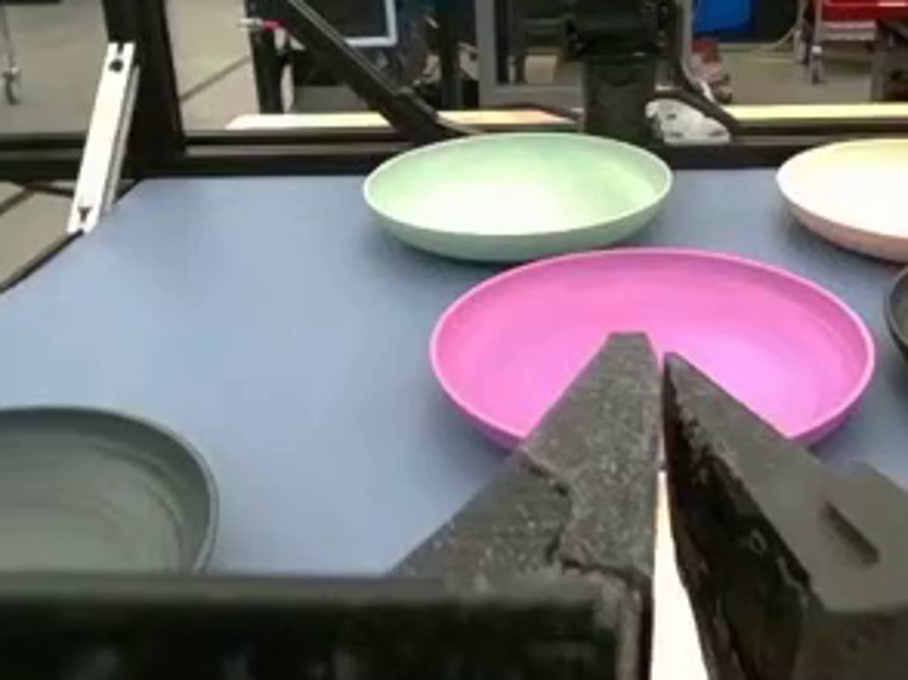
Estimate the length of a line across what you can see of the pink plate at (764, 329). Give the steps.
Physical size ≈ 19.0 cm
Edges: (433, 347), (869, 343)
Apparent size = √((869 - 433)² + (347 - 343)²) = 436 px
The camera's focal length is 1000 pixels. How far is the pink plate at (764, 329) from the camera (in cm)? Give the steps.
Distance from the camera = focal length · physical size / apparent size = 1000 · 19.0 / 436 = 43.6 cm
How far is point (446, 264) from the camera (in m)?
0.57
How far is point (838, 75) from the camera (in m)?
3.46
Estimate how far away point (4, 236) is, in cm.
271.3
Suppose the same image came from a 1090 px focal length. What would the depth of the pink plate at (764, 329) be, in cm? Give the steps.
Distance from the camera = focal length · physical size / apparent size = 1090 · 19.0 / 436 = 47.5 cm
